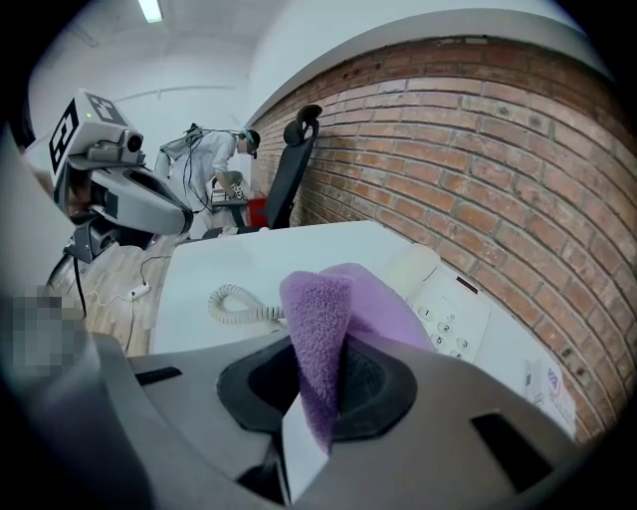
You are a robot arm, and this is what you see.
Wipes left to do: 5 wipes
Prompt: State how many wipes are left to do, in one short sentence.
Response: There are 5 wipes left to do.

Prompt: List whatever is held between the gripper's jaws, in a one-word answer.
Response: Cloth

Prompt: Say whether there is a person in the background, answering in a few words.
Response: Yes, a person in white

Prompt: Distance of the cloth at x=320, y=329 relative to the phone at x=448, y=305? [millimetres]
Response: 180mm

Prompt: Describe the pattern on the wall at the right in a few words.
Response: Reddish-brown bricks with pale mortar lines

